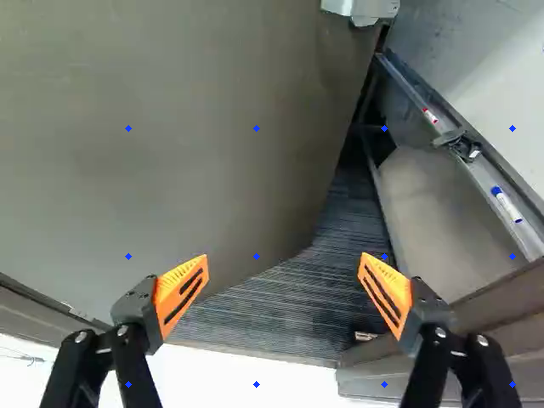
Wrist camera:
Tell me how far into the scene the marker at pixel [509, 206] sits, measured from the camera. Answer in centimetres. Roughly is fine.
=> 51
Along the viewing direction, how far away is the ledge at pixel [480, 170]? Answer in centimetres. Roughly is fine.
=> 61
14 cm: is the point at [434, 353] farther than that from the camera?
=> No.
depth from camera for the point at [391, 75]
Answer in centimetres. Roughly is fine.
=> 123
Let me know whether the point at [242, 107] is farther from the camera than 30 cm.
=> Yes.
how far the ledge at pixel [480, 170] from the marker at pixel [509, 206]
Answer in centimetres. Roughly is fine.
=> 15
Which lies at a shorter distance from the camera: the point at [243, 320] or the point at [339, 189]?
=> point at [243, 320]
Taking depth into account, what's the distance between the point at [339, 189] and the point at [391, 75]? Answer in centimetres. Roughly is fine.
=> 77
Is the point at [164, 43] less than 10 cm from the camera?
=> No.
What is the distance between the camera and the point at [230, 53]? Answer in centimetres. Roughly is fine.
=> 33
